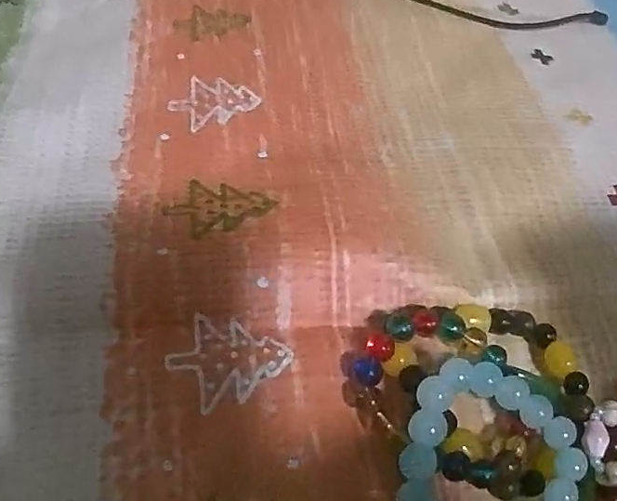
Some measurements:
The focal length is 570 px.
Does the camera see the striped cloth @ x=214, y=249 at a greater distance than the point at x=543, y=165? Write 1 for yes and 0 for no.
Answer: 0
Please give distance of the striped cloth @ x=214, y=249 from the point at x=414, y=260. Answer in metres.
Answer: around 0.075 m
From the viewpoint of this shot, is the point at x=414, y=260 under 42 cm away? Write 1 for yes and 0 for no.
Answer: 1
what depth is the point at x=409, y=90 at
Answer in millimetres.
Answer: around 276 mm
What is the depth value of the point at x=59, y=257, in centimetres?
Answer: around 20.0 cm
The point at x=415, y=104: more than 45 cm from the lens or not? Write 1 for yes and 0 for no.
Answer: 0
